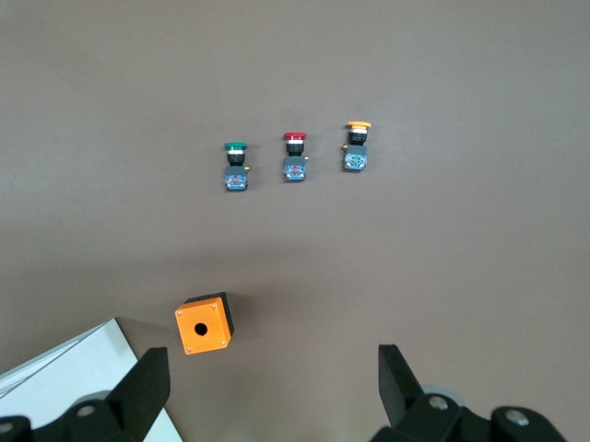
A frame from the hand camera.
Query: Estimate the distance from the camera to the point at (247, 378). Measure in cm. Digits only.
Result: 65.7
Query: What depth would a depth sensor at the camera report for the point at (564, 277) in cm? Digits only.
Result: 61.8
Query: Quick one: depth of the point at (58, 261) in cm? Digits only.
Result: 64.2
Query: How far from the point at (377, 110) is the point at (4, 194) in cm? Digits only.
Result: 67.3
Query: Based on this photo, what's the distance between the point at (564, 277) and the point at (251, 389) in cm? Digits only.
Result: 59.4
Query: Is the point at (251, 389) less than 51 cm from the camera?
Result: no
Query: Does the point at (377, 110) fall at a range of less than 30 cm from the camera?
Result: no
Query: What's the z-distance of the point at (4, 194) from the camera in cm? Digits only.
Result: 63.1
